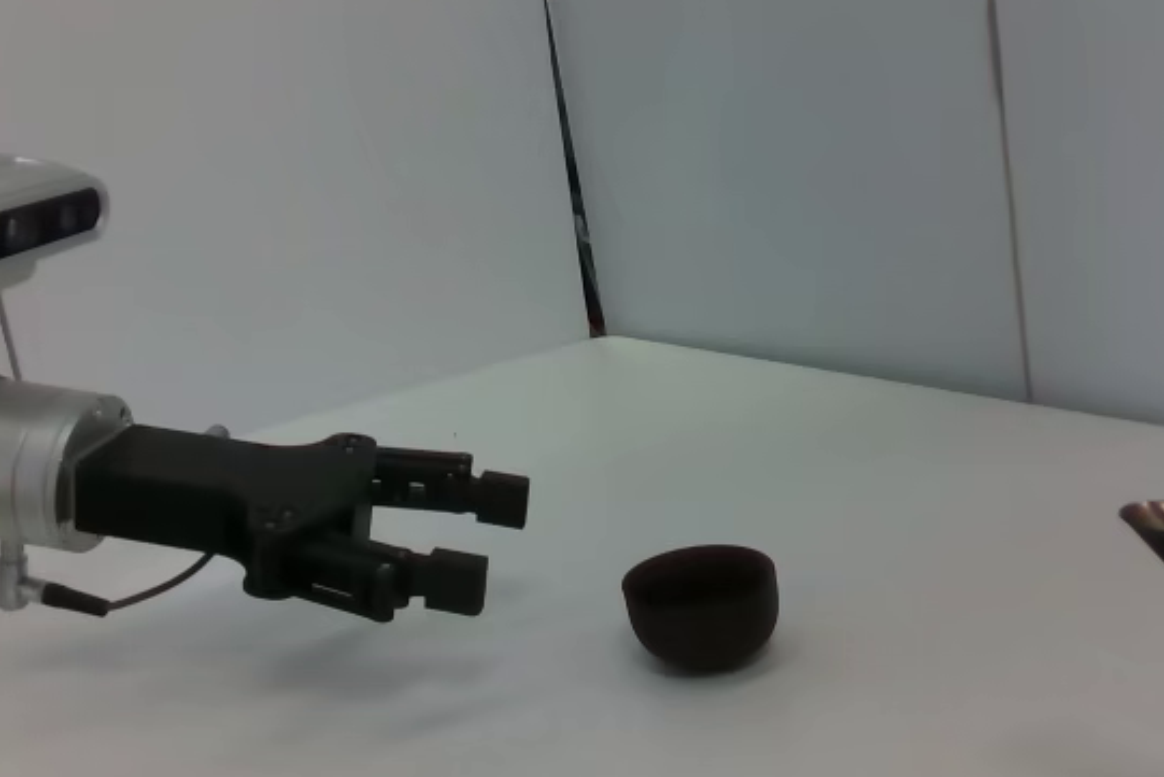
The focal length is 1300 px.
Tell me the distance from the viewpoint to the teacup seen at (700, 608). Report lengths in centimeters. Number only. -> 41.4
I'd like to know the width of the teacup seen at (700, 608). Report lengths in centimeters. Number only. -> 4.9
